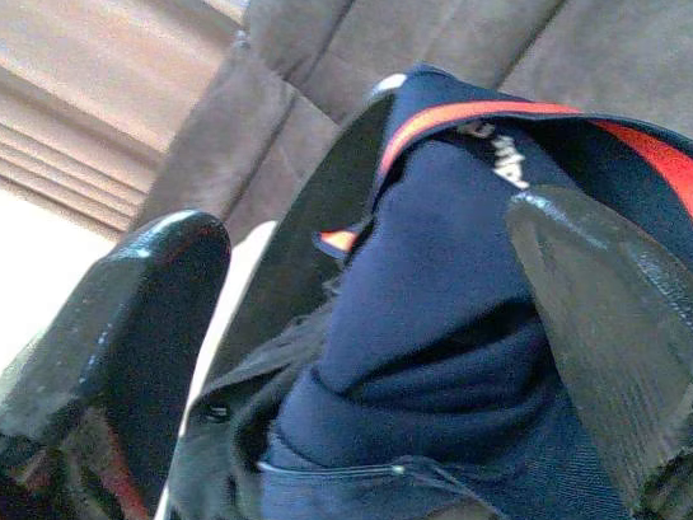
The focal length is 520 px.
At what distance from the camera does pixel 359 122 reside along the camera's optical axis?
35.2 cm

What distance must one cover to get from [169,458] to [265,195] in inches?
33.43

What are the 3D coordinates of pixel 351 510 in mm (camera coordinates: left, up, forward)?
(-1, -56, 115)

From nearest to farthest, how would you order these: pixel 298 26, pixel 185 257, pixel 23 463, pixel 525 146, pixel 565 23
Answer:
pixel 23 463, pixel 185 257, pixel 525 146, pixel 565 23, pixel 298 26

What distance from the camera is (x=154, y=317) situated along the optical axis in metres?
0.071

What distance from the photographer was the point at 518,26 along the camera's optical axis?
0.684 metres

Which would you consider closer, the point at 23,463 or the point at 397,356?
the point at 23,463

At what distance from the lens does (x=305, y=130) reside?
0.872 m

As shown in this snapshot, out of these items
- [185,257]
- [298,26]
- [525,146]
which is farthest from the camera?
[298,26]

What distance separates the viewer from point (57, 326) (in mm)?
64

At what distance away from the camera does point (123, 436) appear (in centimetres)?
6.4

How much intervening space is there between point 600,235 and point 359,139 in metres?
0.303

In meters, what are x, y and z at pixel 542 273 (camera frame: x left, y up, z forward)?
(-0.035, -0.003, 0.092)

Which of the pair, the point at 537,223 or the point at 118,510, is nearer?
the point at 118,510

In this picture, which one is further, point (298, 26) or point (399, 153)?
point (298, 26)

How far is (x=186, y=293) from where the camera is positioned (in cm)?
8.2

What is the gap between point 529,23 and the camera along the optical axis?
0.679 metres

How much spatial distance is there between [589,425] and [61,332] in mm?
78

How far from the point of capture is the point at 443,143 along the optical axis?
0.171 metres

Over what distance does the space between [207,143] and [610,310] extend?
0.908m

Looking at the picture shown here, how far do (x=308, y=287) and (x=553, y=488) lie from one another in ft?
1.110

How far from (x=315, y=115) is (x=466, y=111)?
720 millimetres

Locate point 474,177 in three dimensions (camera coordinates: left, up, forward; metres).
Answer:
(-0.039, 0.025, 0.158)
